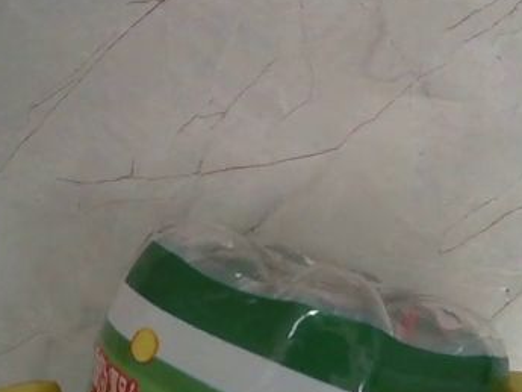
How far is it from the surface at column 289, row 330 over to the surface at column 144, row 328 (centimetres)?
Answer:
The distance is about 2.0 centimetres.
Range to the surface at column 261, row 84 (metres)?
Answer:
Close to 0.129 metres.
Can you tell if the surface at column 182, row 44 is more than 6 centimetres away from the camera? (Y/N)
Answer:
Y
